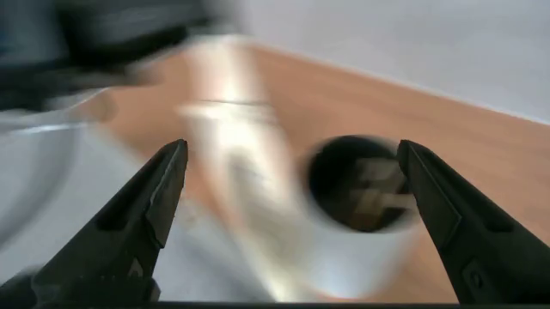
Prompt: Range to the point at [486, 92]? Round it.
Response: I'd say 63 centimetres.

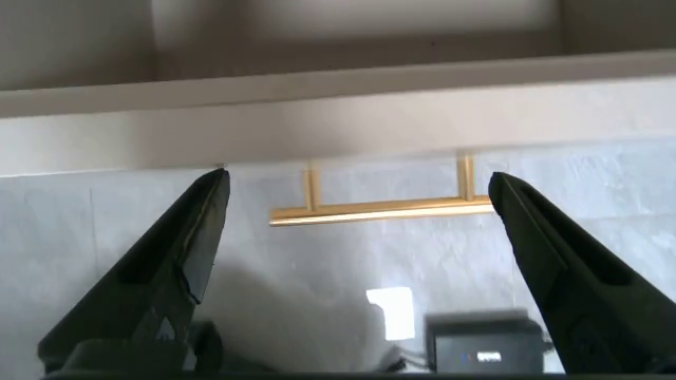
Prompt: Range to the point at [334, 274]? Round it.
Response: I'd say 73 centimetres.

